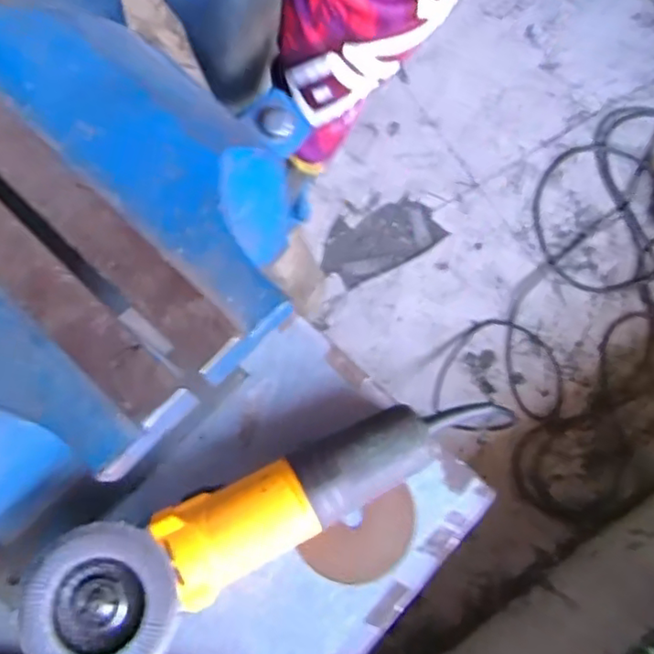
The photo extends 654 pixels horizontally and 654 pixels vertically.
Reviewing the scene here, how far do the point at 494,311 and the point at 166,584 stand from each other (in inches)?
32.12

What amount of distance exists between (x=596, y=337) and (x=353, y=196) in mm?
496

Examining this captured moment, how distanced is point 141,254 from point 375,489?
0.865 feet

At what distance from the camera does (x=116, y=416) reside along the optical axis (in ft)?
0.849

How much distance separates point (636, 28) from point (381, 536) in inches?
46.19

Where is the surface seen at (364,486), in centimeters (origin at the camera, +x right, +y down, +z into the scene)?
(2.7, 11.4, 44.5)

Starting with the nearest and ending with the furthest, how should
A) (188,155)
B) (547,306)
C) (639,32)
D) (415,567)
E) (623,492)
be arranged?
1. (188,155)
2. (415,567)
3. (623,492)
4. (547,306)
5. (639,32)

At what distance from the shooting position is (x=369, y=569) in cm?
48.6

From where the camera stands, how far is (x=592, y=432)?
1.014 metres

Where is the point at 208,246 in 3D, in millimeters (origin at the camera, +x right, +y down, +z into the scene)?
(-53, -36, 279)

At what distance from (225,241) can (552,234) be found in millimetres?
956

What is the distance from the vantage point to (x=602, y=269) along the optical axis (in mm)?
1097

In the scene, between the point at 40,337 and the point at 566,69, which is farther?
the point at 566,69

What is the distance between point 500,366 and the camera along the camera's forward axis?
105.4cm

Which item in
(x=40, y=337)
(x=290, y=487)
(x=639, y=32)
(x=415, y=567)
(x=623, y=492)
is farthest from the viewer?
(x=639, y=32)

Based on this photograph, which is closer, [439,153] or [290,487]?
[290,487]

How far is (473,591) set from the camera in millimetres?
975

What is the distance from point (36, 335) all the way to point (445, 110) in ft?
3.468

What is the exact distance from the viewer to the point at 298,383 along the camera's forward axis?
0.515 meters

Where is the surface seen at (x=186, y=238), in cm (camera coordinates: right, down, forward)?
(-6.3, -4.0, 27.9)

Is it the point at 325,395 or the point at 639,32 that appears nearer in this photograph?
the point at 325,395

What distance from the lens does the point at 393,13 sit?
36.7 cm

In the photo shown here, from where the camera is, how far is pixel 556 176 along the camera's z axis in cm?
114.3
